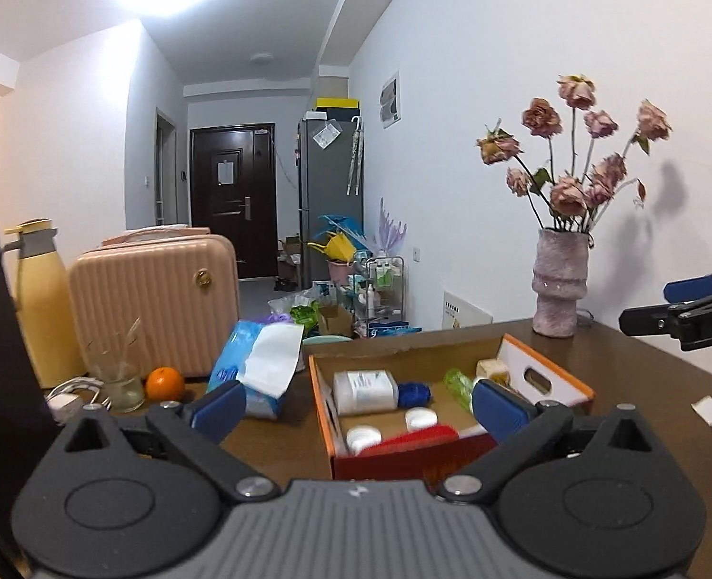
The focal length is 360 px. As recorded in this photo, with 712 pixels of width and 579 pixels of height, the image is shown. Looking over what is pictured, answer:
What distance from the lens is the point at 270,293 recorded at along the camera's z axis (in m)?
4.045

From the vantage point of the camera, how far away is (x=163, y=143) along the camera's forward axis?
11.300 ft

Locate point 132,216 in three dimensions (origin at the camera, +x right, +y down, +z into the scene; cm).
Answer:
(-179.6, -59.5, 242.0)

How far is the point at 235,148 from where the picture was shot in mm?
4360

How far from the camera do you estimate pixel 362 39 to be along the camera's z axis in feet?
8.691

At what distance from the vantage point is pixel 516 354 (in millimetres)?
524

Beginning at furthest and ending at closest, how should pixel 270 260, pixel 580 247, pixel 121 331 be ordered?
pixel 270 260 > pixel 580 247 > pixel 121 331

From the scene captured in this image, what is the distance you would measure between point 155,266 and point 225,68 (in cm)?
410.7

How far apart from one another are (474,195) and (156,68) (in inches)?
127.40

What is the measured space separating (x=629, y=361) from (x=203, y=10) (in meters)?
3.383

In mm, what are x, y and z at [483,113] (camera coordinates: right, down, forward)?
(512, -717, 1255)

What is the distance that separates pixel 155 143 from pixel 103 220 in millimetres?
1173

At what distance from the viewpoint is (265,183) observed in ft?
15.014

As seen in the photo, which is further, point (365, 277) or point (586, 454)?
point (365, 277)

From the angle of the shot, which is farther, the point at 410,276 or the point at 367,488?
the point at 410,276

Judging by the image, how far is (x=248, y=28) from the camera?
253.2 centimetres

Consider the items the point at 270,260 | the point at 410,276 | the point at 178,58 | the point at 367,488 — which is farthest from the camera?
the point at 270,260

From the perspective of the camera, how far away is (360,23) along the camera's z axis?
2348 millimetres

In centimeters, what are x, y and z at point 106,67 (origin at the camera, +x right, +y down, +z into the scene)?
(-199.7, -178.1, 190.3)

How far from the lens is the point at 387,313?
91.53 inches

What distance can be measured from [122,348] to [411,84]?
2.069 metres

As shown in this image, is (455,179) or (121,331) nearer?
(121,331)

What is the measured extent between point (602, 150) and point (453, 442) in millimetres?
863
